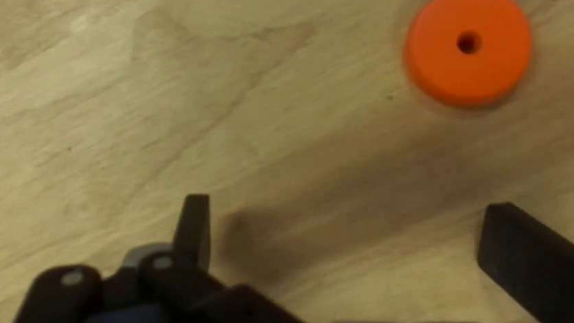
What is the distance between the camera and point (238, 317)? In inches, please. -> 3.5 inches
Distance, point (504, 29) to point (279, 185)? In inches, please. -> 3.3 inches
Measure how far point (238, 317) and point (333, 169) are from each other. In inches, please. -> 3.4 inches
